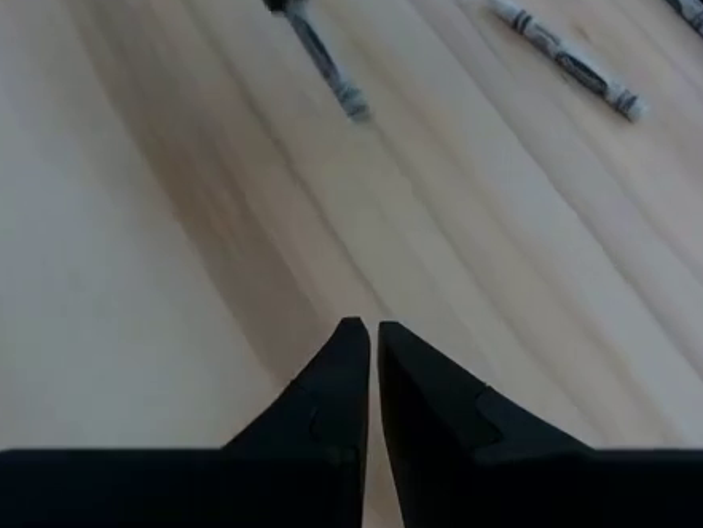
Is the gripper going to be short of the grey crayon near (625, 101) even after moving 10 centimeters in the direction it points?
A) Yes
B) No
A)
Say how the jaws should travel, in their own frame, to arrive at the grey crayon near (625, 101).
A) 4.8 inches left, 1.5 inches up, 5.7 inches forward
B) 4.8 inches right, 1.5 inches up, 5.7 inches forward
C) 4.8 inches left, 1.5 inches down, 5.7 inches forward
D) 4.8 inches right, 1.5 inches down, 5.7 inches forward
B)
